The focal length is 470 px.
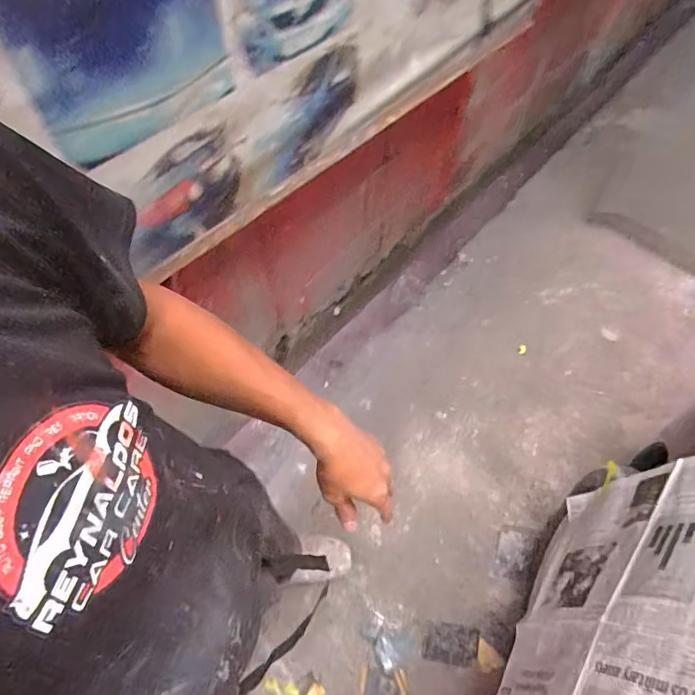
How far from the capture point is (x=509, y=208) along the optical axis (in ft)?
6.617

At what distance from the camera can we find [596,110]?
2.331 m

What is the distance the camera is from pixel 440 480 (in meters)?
1.367

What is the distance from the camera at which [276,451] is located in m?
1.428

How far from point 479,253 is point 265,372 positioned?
5.202 ft

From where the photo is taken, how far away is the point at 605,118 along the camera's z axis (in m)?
2.219

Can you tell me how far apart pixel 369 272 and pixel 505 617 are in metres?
1.513

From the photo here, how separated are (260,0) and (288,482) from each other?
45.10 inches

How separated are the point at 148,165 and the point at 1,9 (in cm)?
23.3

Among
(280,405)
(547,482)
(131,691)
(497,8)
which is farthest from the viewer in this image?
(547,482)

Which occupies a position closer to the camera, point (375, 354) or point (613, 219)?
point (375, 354)

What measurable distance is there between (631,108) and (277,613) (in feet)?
8.124

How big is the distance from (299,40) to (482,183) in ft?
6.374

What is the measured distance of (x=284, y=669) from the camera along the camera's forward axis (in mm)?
1132

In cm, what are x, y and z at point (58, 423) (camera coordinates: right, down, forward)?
(-10.8, 2.9, 18.1)

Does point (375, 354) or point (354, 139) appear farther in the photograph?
point (375, 354)

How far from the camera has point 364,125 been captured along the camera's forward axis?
996mm

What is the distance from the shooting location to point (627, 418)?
1.457 meters

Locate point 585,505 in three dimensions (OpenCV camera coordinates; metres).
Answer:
(0.497, 0.331, 0.933)

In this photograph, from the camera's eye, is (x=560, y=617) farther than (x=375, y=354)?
No

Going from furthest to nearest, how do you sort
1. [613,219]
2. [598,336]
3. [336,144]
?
[613,219] > [598,336] > [336,144]

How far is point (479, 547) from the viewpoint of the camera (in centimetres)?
126.0

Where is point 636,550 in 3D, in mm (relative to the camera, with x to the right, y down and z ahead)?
(419, 295, 644)
